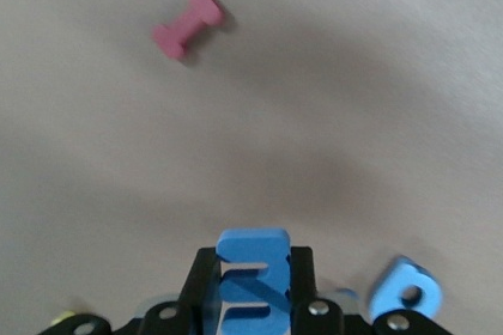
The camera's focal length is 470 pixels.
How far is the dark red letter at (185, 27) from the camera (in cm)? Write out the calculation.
Physical size ≈ 3.2 cm
Endpoints: (162, 50), (213, 0)
Size in pixels = √((213 − 162)² + (50 − 0)²) = 71 px
Depth = focal length × physical size / size in pixels = 470 × 3.2 / 71 = 21.2 cm
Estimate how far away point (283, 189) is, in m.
0.20
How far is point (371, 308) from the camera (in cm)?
19.9
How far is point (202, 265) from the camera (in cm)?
14.5
